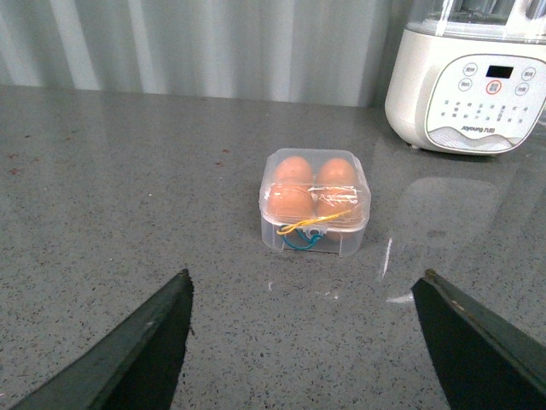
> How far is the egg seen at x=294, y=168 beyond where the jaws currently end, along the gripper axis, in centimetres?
In the gripper's forward direction, the gap from the tips to the egg seen at x=294, y=168 measures 24 cm.
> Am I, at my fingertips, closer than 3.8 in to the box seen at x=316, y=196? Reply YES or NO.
NO
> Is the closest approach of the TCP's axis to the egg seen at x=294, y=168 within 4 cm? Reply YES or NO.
NO
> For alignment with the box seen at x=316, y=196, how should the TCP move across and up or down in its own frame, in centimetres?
The sideways and vertical offset from the gripper's axis to the box seen at x=316, y=196 is 3 cm right and 8 cm down.
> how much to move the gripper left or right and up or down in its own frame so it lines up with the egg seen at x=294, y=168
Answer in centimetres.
The in-plane displacement from the gripper axis to the egg seen at x=294, y=168 amounts to 1 cm right and 6 cm down.
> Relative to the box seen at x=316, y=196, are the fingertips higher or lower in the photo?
In the photo, the fingertips appear lower than the box seen at x=316, y=196.
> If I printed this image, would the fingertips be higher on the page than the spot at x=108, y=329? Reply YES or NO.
YES.
